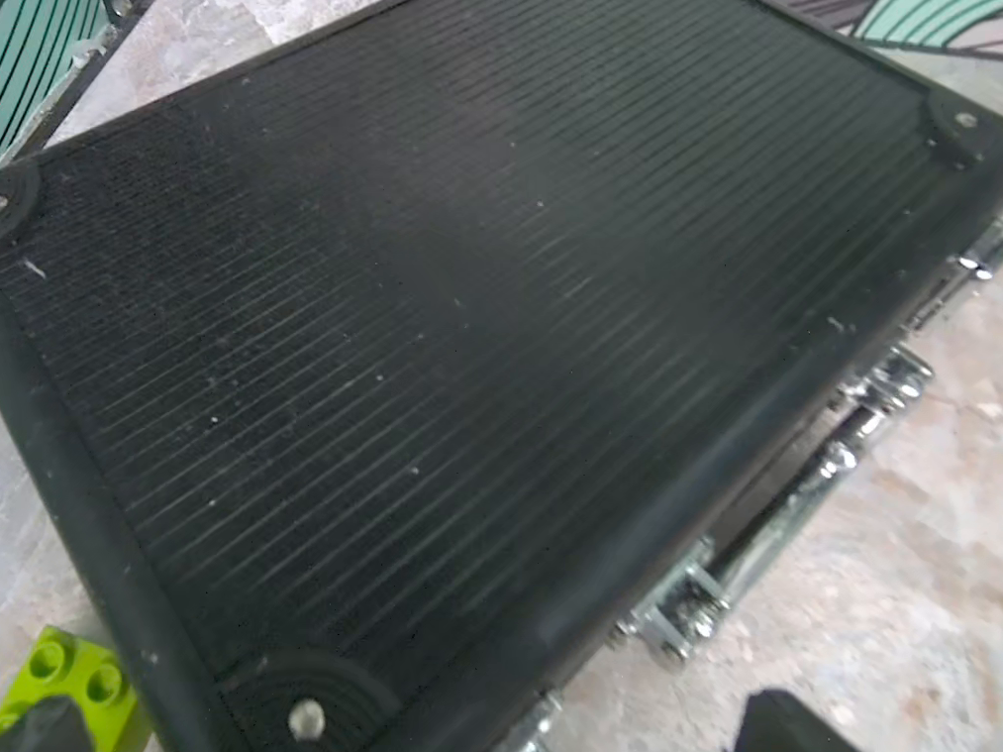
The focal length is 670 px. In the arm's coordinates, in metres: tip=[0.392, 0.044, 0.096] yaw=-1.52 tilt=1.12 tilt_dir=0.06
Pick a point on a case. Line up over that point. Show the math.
Case: pixel (449, 348)
Where the gripper would land: (414, 742)
Offset right in the image ≈ 0.009 m
Offset up in the image ≈ 0.080 m
Image right, in the arm's axes = (cos(yaw), sin(yaw)) = (cos(-1.52), sin(-1.52)) = (0.051, -0.999)
Image up, in the arm's axes = (-sin(yaw), cos(yaw)) = (0.999, 0.051)
Move = offset right × image right + offset up × image up = 0.009 × (0.051, -0.999) + 0.080 × (0.999, 0.051) = (0.080, -0.005) m
New position = tip + move = (0.392, 0.044) + (0.080, -0.005) = (0.472, 0.039) m
Length of the move = √(0.080² + (-0.005)²) = 0.080 m
Already lined up (within 0.02 m)? 0.080 ≥ 0.02, so no
